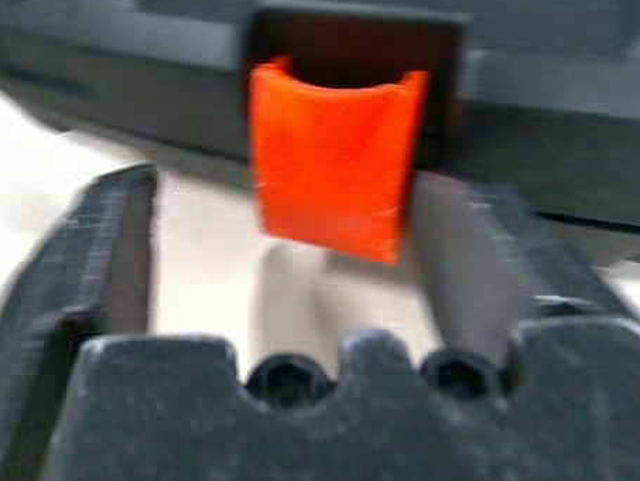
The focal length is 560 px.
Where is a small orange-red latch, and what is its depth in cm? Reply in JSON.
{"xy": [334, 149], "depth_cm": 9.7}
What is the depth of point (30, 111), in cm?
15.0
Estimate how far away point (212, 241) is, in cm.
14.2
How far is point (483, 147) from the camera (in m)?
0.095
